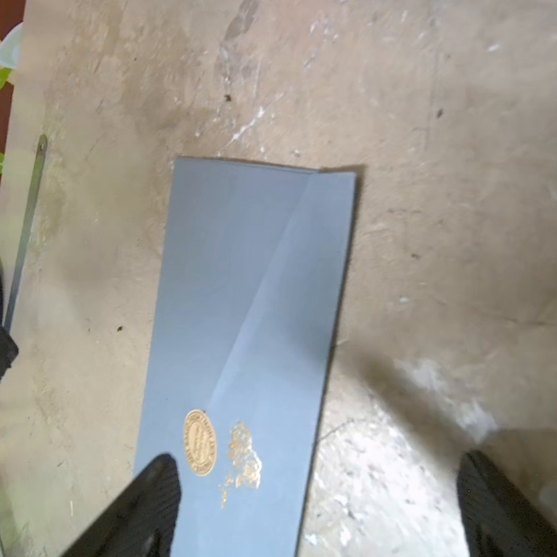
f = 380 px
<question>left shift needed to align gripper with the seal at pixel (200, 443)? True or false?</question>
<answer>True.</answer>
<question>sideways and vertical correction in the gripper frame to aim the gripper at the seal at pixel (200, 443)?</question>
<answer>Left: 5.1 cm, then down: 5.4 cm.</answer>
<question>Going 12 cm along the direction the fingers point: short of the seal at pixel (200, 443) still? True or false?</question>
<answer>False.</answer>
